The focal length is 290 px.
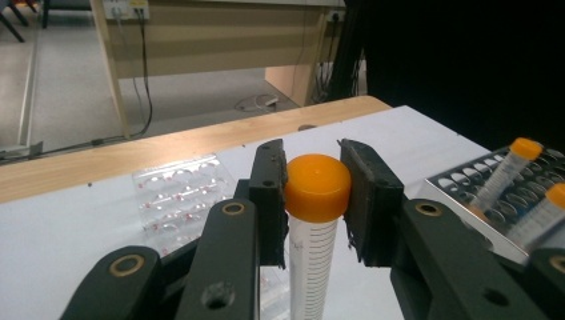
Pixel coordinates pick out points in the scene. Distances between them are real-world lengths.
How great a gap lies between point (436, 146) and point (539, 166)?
0.162 m

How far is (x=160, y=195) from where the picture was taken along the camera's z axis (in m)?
0.328

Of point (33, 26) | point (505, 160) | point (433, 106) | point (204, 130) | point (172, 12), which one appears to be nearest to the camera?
point (505, 160)

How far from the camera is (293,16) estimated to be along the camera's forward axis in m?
1.580

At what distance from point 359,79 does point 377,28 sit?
12.14 inches

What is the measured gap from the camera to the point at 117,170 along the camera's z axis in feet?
1.251

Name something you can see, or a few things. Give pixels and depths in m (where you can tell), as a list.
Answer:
- clear graduated tube (313,260)
- clear plastic rack (180,196)
- metal rack (467,176): 0.309 m

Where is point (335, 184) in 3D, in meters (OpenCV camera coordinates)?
(0.017, 0.008, 0.093)

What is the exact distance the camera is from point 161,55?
53.95 inches

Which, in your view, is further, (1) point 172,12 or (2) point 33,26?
(2) point 33,26

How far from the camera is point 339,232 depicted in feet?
1.050

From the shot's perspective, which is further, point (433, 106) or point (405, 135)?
point (433, 106)

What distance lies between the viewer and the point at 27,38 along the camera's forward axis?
2567mm

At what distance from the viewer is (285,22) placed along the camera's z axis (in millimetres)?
1575

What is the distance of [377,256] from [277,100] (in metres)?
2.082

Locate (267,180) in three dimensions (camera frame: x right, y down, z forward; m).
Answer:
(-0.004, 0.006, 0.080)

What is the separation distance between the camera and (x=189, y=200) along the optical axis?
326mm

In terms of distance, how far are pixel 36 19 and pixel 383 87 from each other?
11.863 feet
